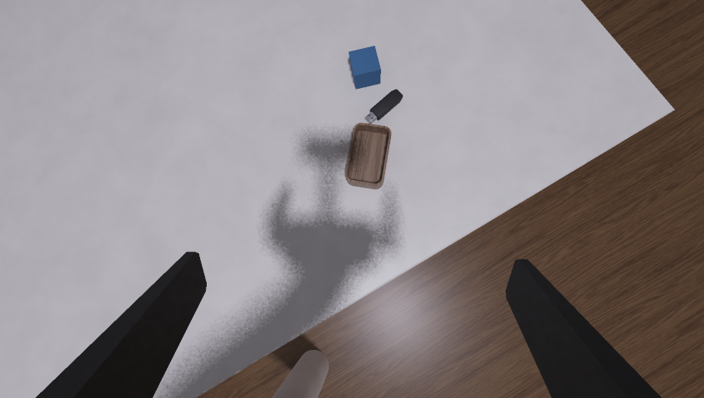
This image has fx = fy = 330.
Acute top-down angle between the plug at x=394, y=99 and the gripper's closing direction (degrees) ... 43
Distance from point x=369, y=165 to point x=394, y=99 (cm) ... 8.6
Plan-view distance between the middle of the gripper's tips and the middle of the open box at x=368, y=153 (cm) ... 12.2
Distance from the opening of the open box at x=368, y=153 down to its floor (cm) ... 1.8
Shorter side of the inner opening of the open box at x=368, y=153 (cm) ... 4.0
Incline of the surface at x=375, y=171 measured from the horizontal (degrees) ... 0
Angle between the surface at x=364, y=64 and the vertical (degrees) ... 90
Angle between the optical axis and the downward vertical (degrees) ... 11
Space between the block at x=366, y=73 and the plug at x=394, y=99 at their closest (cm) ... 2.0
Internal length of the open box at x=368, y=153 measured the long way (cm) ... 6.7
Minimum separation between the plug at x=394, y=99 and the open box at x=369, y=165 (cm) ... 0.7
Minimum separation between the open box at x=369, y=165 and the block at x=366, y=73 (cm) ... 5.4
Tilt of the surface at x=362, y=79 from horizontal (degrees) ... 90
